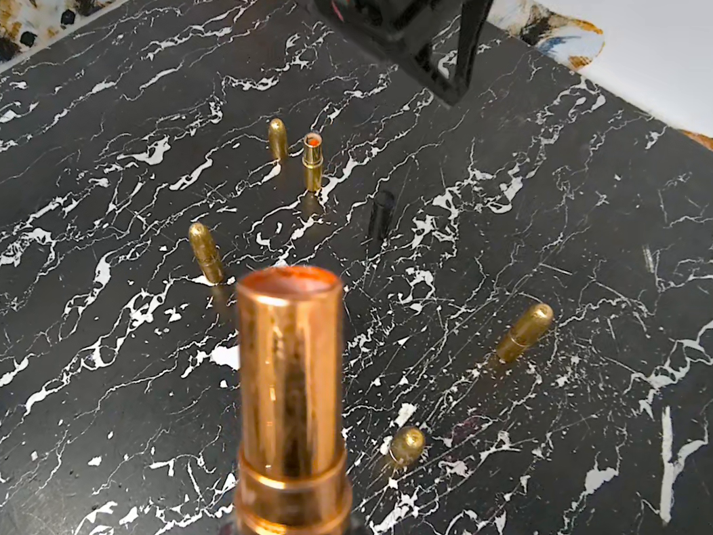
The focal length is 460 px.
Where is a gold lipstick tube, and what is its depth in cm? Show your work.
Pixel: (295, 491)
Opposite edges: (242, 411), (340, 411)
Apparent span = 340 - 242 = 98 px
Actual span: about 1.4 cm
Depth = focal length * actual span / apparent span = 460 * 1.4 / 98 = 6.6 cm
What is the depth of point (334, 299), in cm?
6.2
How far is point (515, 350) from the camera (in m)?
0.35
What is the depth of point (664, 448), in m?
0.34
